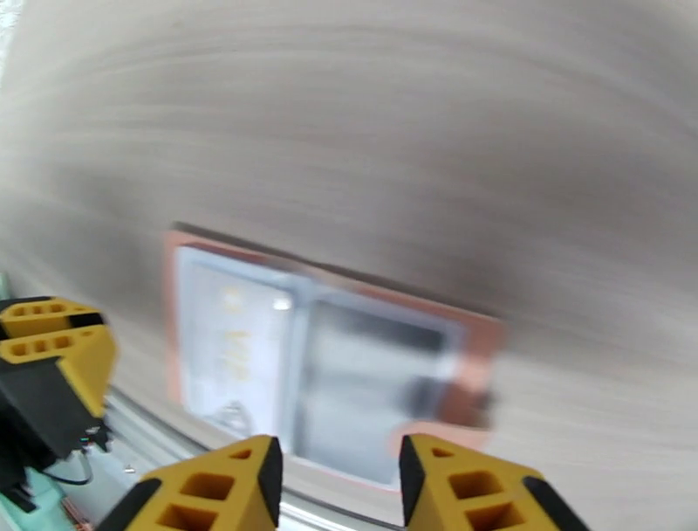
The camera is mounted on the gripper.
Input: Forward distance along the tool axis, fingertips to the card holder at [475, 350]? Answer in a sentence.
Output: The along-axis distance from the fingertips to the card holder at [475, 350] works out to 4.8cm.
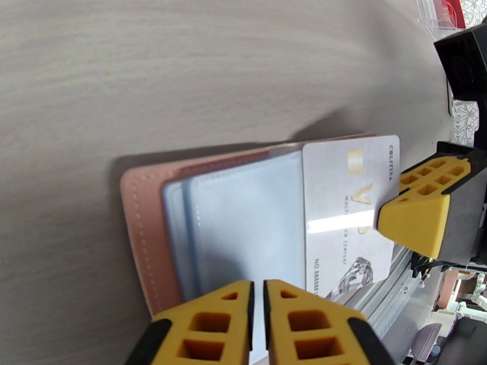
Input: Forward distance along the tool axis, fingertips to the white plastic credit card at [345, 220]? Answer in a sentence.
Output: The along-axis distance from the fingertips to the white plastic credit card at [345, 220] works out to 3.9cm.
